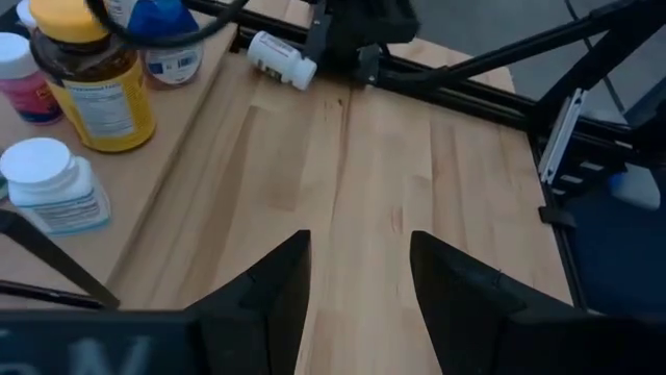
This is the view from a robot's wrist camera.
How far away from the viewer does the spot at pixel <169, 89> sit (inches)? Return JSON.
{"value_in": 15.5}
How far away from the viewer does the spot at pixel <154, 131> sit (inches)? Return JSON.
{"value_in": 14.2}
How far away from the viewer does the spot at pixel <596, 192> sit (inches)? Return JSON.
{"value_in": 28.9}
How far away from the viewer does the spot at pixel <278, 56> sit (inches)? Return JSON.
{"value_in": 18.6}
How far away from the viewer does the spot at pixel <94, 355> sit (inches)? Return JSON.
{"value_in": 1.4}
How far away from the viewer does the spot at pixel <71, 289> sit (inches)? Return JSON.
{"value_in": 10.5}
